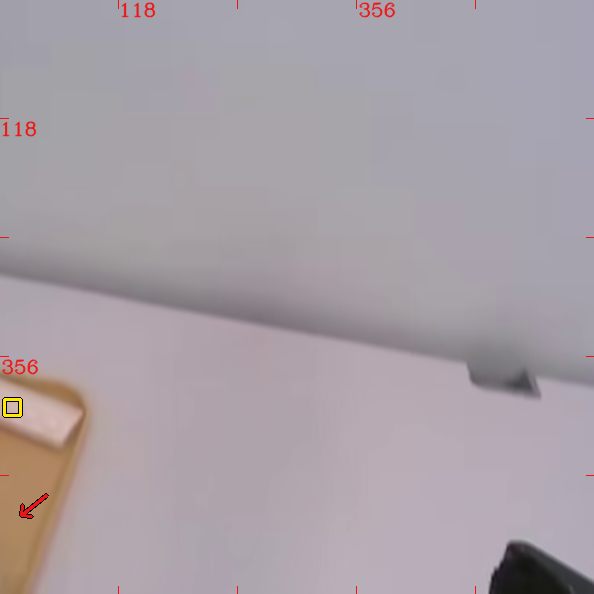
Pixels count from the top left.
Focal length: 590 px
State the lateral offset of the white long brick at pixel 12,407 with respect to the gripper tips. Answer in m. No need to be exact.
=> left 0.16 meters
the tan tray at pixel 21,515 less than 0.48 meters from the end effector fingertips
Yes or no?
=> yes
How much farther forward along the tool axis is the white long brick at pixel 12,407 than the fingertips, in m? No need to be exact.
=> approx. 0.30 meters
